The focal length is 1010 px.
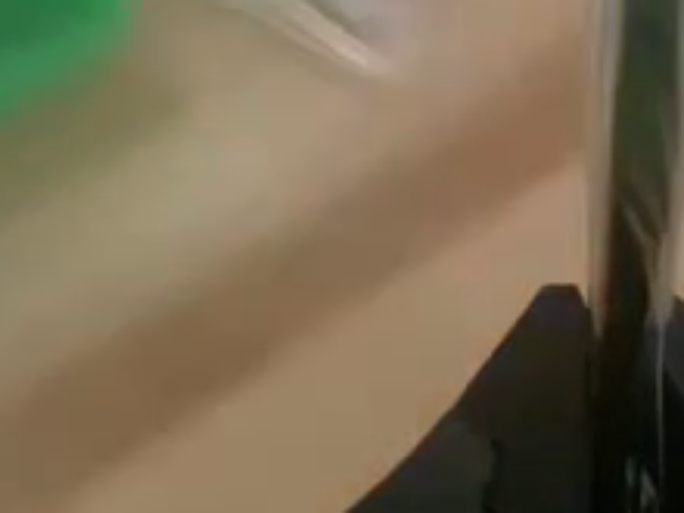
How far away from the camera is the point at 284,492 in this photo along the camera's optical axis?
0.876 ft

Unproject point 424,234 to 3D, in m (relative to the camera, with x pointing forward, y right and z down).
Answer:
(0.270, 0.023, -0.006)

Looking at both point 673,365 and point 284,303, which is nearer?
point 673,365

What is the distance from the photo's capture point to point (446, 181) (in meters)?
0.27

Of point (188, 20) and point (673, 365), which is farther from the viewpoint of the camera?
point (188, 20)

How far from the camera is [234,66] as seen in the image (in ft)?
0.89

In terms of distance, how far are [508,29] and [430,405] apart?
4.10 inches

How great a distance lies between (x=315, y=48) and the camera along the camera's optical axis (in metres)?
0.27

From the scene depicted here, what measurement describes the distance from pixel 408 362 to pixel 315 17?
0.10 metres

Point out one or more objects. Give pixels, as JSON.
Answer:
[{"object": "flat dark packet", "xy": [635, 54]}]

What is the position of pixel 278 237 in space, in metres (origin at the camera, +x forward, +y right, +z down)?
(0.270, -0.015, -0.005)

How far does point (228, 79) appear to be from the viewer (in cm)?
27.1

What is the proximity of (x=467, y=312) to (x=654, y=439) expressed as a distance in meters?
0.19

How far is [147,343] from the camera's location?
26.8 centimetres

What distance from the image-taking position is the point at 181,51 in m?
0.27

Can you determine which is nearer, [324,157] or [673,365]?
[673,365]

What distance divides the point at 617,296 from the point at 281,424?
0.622 ft

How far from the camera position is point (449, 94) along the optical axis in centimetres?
27.2
